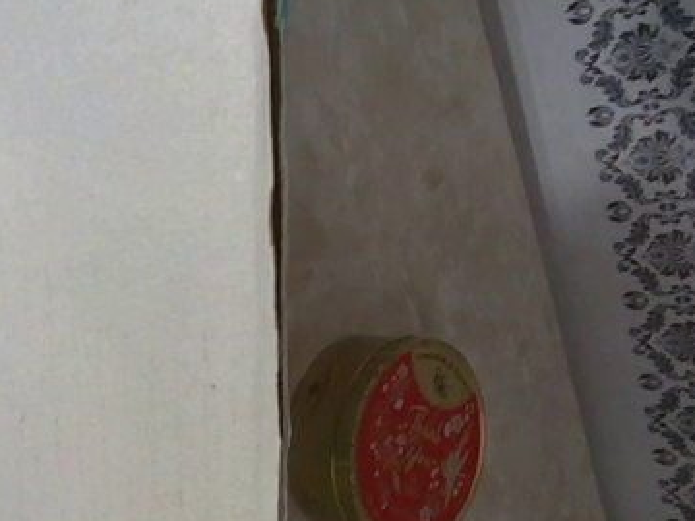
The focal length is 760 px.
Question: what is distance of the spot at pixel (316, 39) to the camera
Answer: about 14.0 inches

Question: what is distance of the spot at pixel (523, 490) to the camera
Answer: about 18.9 inches

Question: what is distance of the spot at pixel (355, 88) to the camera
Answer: about 14.7 inches

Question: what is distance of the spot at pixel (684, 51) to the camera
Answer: about 16.9 inches

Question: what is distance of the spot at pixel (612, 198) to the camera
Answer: about 19.1 inches

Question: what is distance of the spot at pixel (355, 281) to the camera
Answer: about 14.6 inches

